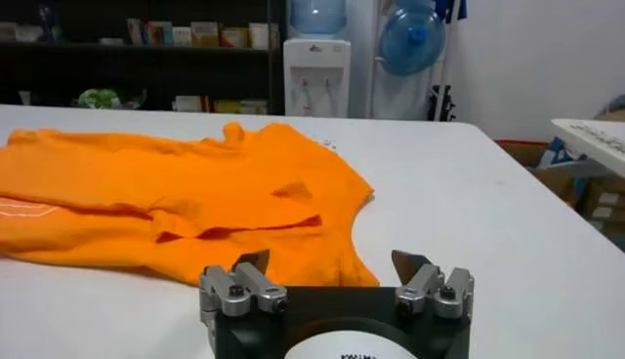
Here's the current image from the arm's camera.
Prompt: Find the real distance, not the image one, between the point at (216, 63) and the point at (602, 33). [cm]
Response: 202.2 cm

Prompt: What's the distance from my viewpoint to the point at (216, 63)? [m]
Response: 1.808 m

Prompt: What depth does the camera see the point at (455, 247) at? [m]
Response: 0.291 m

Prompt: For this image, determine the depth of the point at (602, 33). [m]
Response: 1.607 m

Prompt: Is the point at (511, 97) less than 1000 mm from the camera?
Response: No

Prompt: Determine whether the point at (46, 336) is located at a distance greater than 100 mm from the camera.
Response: Yes

